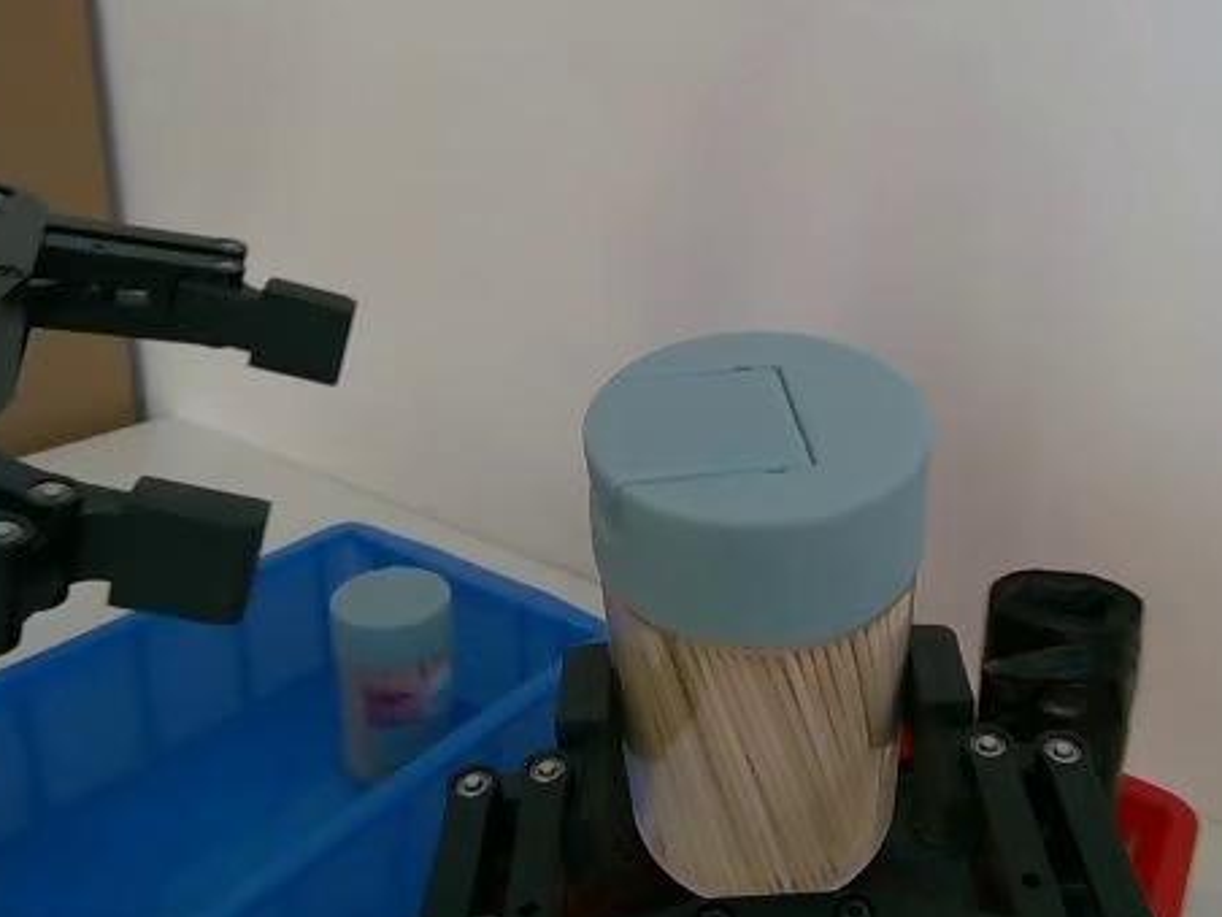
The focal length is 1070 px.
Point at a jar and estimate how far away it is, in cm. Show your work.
Position in the image: (755, 463)
Edge pixels: (609, 616), (909, 616)
Apparent size = 909 - 609 = 300 px
Real size ~ 4.0 cm
Depth = focal length * real size / apparent size = 1070 * 4.0 / 300 = 14.3 cm
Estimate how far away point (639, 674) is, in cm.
14.4
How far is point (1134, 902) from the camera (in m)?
0.121
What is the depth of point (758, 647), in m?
0.134
